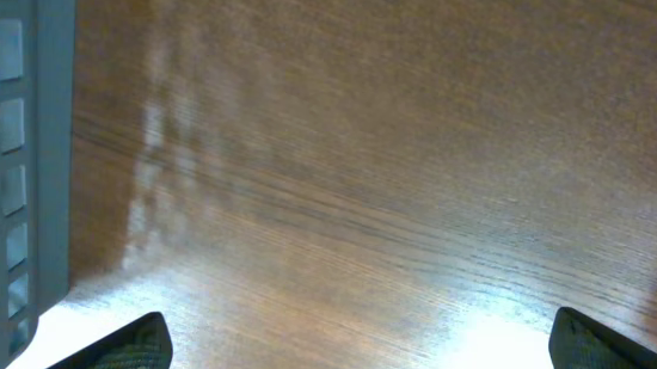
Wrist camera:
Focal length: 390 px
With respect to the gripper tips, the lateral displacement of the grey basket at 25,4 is 152 mm left.
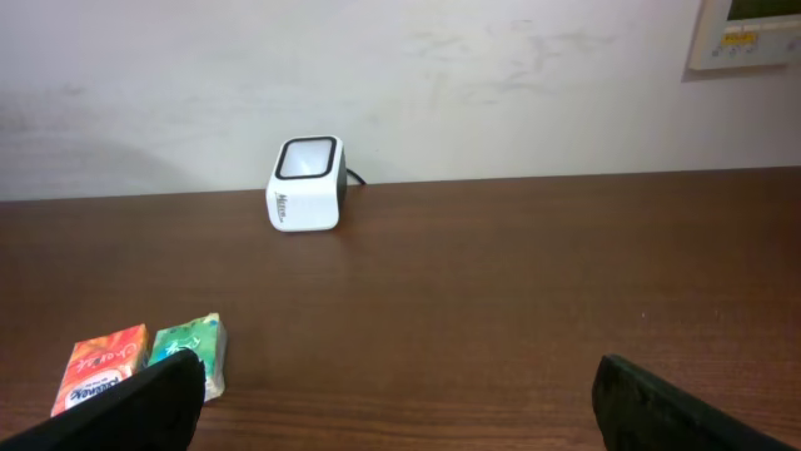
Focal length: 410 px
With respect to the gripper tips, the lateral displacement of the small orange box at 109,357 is 226 mm left.
